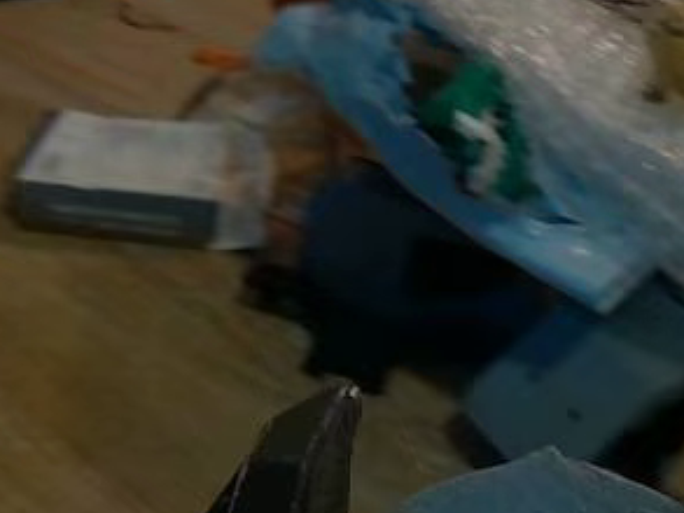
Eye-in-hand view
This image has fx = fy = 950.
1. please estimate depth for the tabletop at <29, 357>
33.2 cm
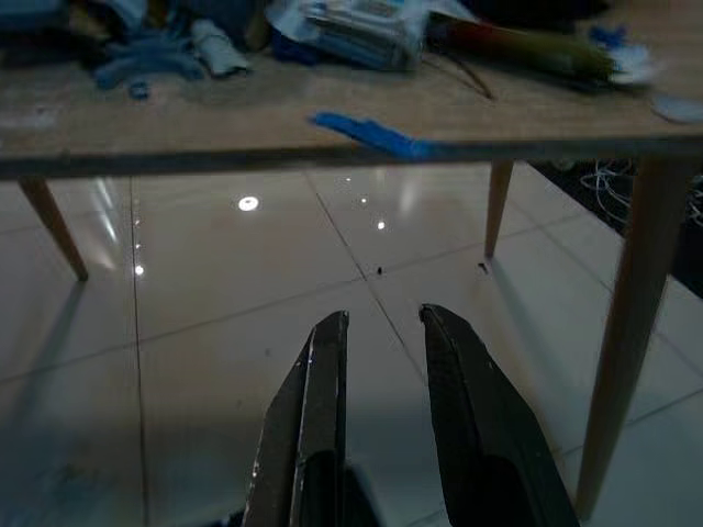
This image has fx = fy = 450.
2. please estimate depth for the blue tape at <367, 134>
27.3 cm
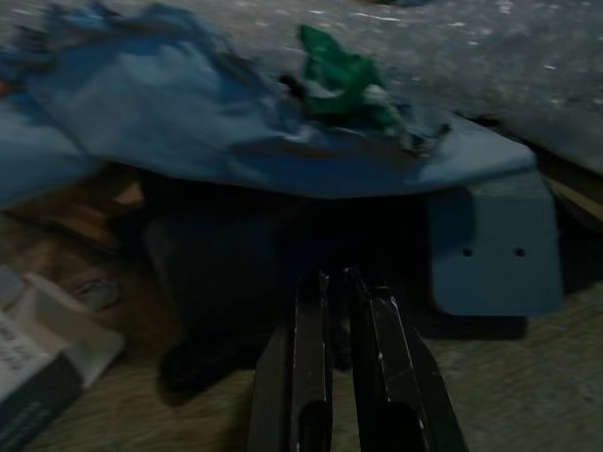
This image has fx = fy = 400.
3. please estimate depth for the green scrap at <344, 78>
10.4 cm
